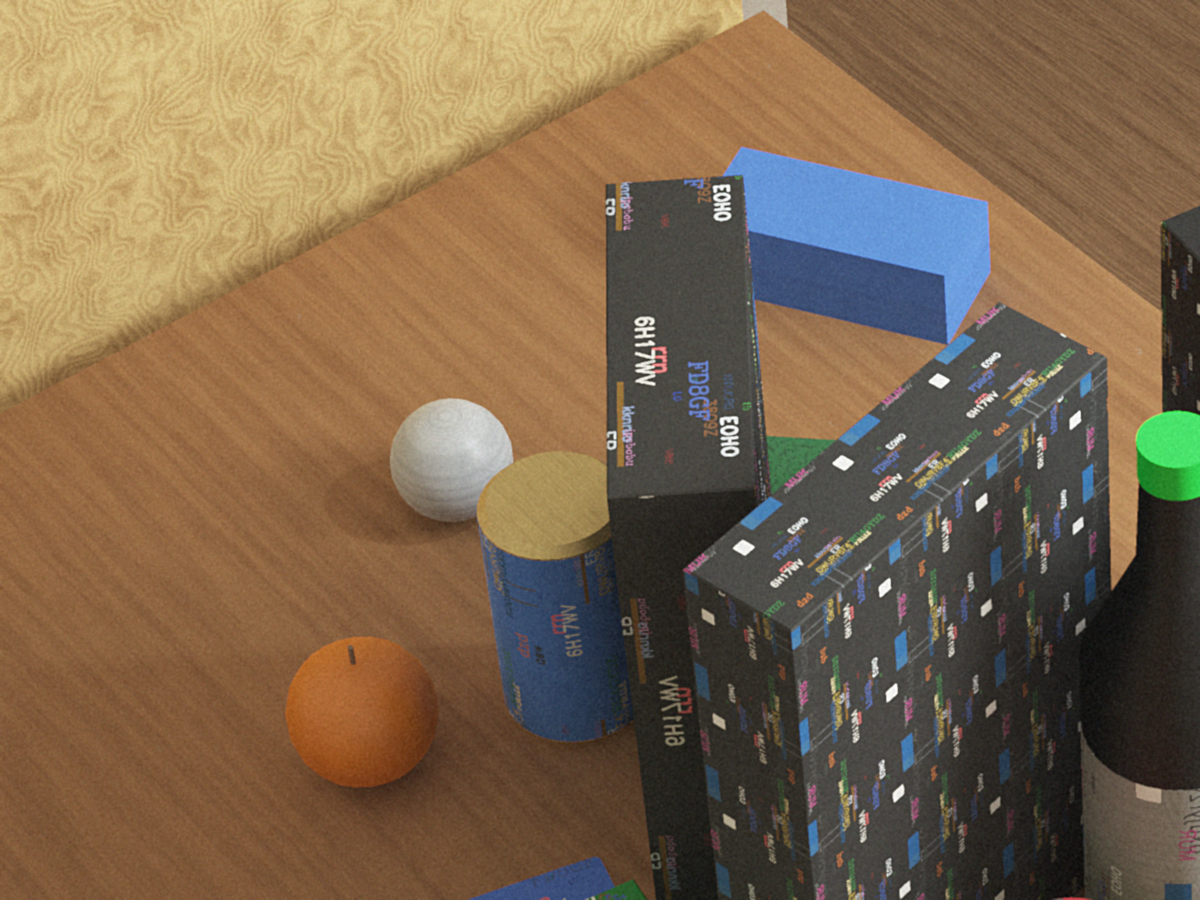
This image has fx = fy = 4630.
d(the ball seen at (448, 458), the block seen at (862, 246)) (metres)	0.2
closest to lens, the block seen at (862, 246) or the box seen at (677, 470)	box
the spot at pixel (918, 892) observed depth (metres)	1.8
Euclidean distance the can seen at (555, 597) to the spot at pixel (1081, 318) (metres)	0.4
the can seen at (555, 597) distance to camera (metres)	2.0
